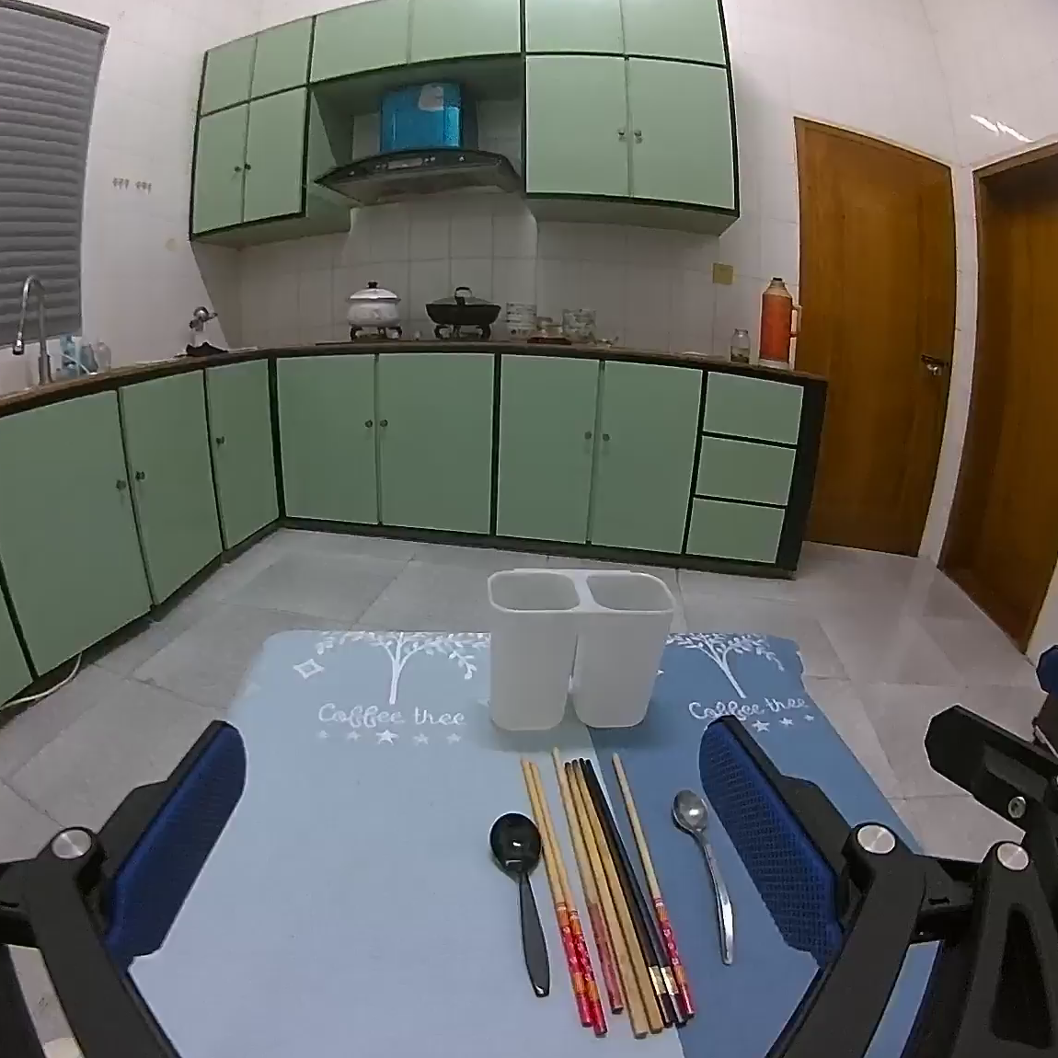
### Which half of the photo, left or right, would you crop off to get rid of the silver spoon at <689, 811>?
right

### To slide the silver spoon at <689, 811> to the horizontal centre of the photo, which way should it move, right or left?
left

